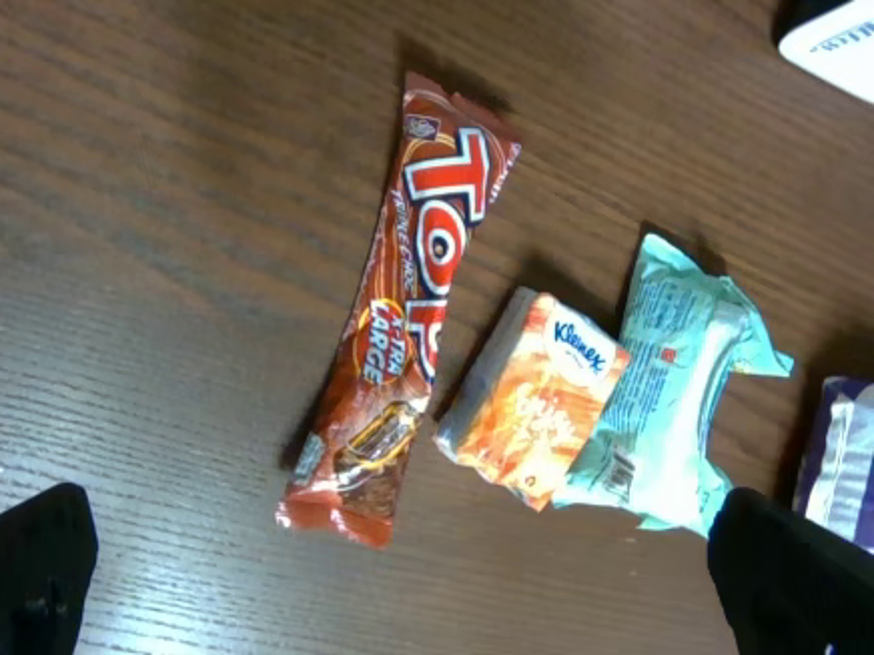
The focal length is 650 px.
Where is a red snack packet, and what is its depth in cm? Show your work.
Position in the image: (458, 153)
Opposite edges: (337, 531), (466, 101)
Span in pixels = √((466 − 337)² + (531 − 101)²) = 449 px
True span ≈ 16.9 cm
Distance = focal length × true span ÷ span in pixels = 650 × 16.9 ÷ 449 = 24.5 cm
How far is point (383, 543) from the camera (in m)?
0.260
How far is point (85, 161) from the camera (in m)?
0.221
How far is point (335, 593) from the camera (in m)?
0.271
